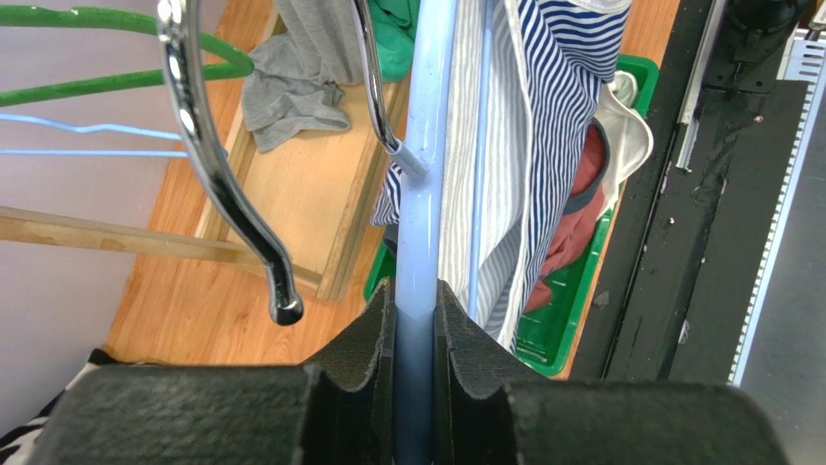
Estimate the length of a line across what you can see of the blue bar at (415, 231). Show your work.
Physical span ~ 1.1 cm
Endpoints: (399, 230), (439, 233)
Span in the image = sqrt((439 - 399)**2 + (233 - 230)**2) = 40 px
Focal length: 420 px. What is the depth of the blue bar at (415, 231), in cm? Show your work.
Distance from the camera = focal length * physical span / span in the image = 420 * 1.1 / 40 = 11.6 cm
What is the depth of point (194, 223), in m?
0.685
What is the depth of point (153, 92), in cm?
66.0
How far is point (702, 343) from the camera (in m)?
0.466
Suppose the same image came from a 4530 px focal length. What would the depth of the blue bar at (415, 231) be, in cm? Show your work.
Distance from the camera = focal length * physical span / span in the image = 4530 * 1.1 / 40 = 124.6 cm
